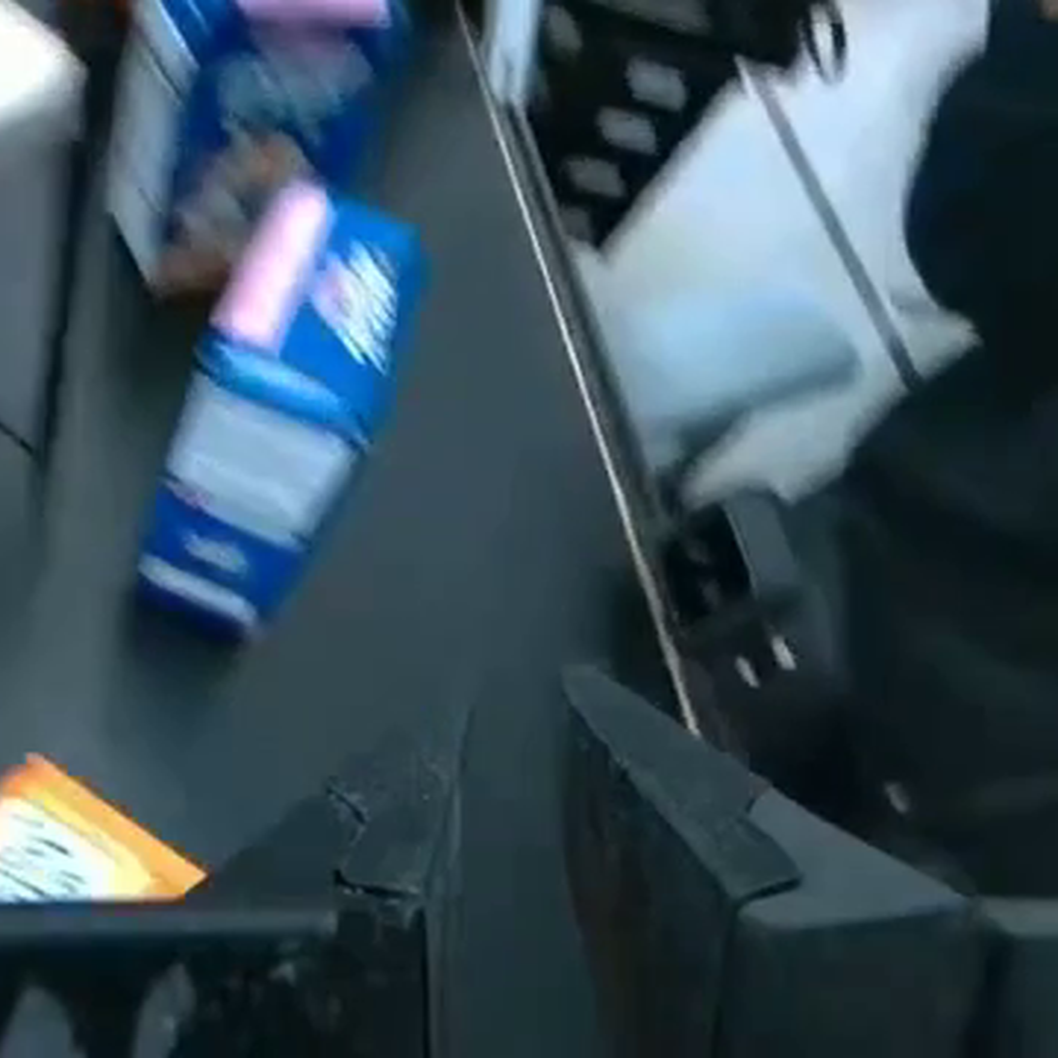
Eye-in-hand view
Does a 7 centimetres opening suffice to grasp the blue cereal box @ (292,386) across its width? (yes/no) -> yes
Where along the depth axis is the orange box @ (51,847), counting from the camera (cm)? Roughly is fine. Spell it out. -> fourteen centimetres
